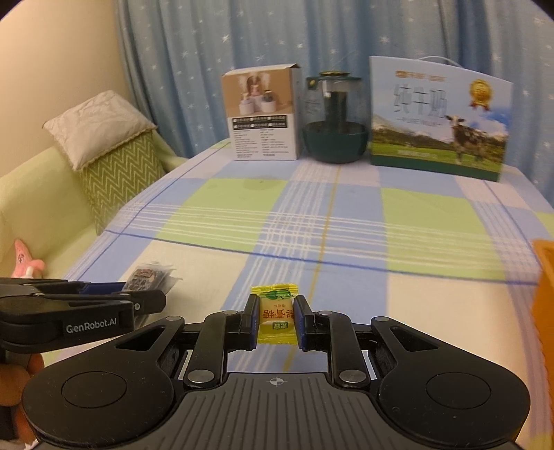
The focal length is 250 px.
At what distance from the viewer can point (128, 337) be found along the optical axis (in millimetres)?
72

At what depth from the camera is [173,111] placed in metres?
1.15

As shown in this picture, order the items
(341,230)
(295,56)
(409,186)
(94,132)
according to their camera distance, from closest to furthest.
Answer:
(341,230) → (409,186) → (295,56) → (94,132)

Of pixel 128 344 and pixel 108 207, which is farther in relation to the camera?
pixel 108 207

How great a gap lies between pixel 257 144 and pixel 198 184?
0.463 ft

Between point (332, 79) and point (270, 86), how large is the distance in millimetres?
112

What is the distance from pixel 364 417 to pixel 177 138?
144.3 centimetres

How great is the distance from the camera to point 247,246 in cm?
30.0

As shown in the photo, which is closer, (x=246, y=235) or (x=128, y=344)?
(x=128, y=344)

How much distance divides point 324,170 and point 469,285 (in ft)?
1.01

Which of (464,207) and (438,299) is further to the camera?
(464,207)

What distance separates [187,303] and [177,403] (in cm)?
20.7

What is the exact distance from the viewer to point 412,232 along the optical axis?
0.28m

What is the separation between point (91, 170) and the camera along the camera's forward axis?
34.20 inches

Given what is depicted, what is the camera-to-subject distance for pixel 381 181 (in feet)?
1.28

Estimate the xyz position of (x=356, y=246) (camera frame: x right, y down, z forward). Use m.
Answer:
(0.089, 0.007, 0.278)

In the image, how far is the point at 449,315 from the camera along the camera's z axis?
19.0cm

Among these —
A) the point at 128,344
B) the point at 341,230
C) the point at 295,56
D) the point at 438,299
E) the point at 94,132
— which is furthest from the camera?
the point at 94,132

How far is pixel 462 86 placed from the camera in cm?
29.6

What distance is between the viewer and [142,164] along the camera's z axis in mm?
1024

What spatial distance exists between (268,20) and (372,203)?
2.388 feet

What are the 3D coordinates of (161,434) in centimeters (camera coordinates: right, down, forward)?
(-2.2, 3.8, 3.6)

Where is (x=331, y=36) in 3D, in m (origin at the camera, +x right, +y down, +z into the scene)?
(0.158, -0.569, 0.554)
